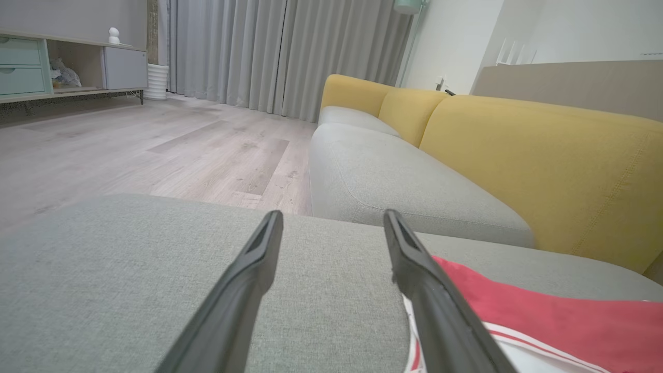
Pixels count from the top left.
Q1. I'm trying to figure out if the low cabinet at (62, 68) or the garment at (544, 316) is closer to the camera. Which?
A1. Going with the garment.

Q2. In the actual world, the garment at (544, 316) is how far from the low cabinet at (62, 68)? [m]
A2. I get 2.765 m.

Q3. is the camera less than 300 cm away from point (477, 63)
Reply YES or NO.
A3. YES

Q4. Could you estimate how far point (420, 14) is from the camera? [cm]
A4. 290.1 cm.

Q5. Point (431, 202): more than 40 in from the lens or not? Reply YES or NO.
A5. NO

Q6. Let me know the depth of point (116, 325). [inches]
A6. Estimated at 6.9 in.

